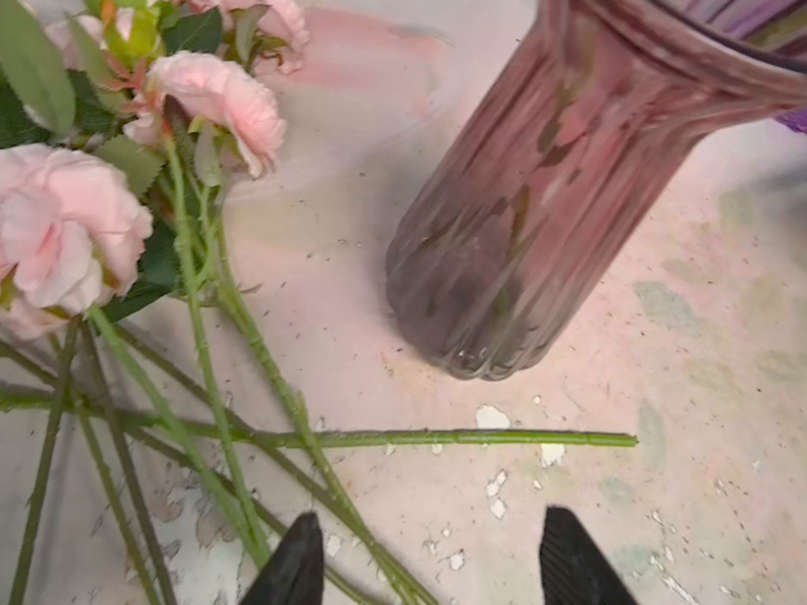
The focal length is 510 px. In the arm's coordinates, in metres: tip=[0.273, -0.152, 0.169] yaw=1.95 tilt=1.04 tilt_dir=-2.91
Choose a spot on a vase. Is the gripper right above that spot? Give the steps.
Vase: pixel (633, 72)
Spot straight below the gripper: (344, 542)
Error right in the image ≈ 0.048 m
Error up in the image ≈ 0.095 m
Image right, in the arm's axes = (cos(yaw), sin(yaw)) = (cos(1.95), sin(1.95)) = (-0.370, 0.929)
Image up, in the arm's axes = (-sin(yaw), cos(yaw)) = (-0.929, -0.370)
Move = error right · image right + error up · image up = 0.048 · (-0.370, 0.929) + 0.095 · (-0.929, -0.370) = (-0.106, 0.009) m
Goal = tip + move = (0.273, -0.152) + (-0.106, 0.009) = (0.167, -0.143) m
Distance to move = √((-0.106)² + 0.009²) = 0.106 m
Lined up (within 0.02 m)? 0.106 ≥ 0.02, so no
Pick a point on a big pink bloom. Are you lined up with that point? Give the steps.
Big pink bloom: pixel (210, 85)
Spot straight below the gripper: (344, 542)
Error right in the image ≈ -0.086 m
Error up in the image ≈ 0.173 m
Image right, in the arm's axes = (cos(yaw), sin(yaw)) = (cos(1.95), sin(1.95)) = (-0.370, 0.929)
Image up, in the arm's axes = (-sin(yaw), cos(yaw)) = (-0.929, -0.370)
Move = error right · image right + error up · image up = -0.086 · (-0.370, 0.929) + 0.173 · (-0.929, -0.370) = (-0.129, -0.144) m
Goal = tip + move = (0.273, -0.152) + (-0.129, -0.144) = (0.144, -0.296) m
Distance to move = √((-0.129)² + (-0.144)²) = 0.193 m
Lined up (within 0.02 m)? 0.193 ≥ 0.02, so no
